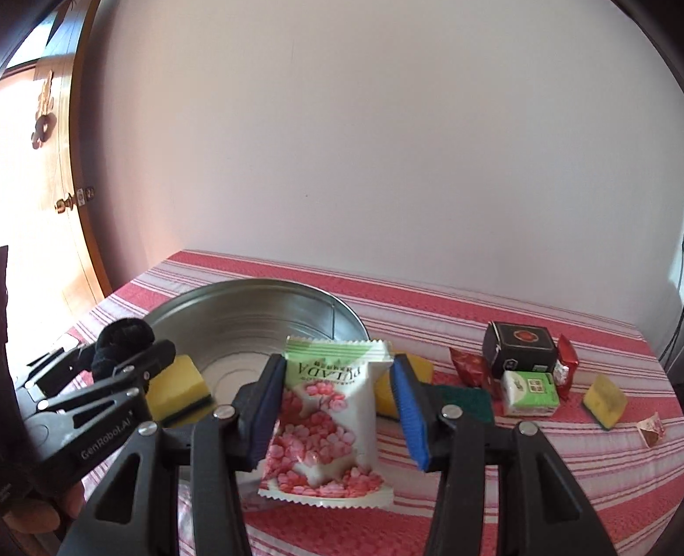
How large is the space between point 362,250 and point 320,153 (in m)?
0.191

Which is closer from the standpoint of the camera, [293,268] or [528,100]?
[528,100]

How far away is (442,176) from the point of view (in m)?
0.386

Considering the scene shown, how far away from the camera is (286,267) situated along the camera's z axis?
20.61 inches

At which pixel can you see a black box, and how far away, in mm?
(519,352), 248 mm

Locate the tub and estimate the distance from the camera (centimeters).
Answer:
(256, 309), 34.2 centimeters

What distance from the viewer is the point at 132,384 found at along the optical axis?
99 mm

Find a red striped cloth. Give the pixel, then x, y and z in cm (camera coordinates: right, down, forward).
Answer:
[475, 309], at (22.3, 5.0, 40.4)

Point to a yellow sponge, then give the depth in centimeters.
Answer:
(178,387), 20.4 centimeters

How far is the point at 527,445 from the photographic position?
0.167 feet

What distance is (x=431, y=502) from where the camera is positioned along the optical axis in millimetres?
150

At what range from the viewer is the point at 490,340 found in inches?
11.35

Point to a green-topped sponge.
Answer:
(470, 401)

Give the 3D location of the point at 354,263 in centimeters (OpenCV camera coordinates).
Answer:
(2.3, -2.6, 50.6)

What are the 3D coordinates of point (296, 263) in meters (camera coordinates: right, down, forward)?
(-0.092, -0.029, 0.541)

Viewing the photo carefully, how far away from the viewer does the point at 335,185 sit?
0.444 m

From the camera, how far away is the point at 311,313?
13.02 inches

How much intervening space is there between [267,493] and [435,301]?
1.304ft

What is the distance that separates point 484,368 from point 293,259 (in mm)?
408

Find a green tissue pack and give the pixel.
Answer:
[530,392]

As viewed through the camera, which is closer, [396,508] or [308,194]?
[396,508]

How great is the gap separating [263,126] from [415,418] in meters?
0.505

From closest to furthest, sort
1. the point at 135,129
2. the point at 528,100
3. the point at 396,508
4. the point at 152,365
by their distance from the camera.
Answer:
the point at 152,365 → the point at 396,508 → the point at 528,100 → the point at 135,129
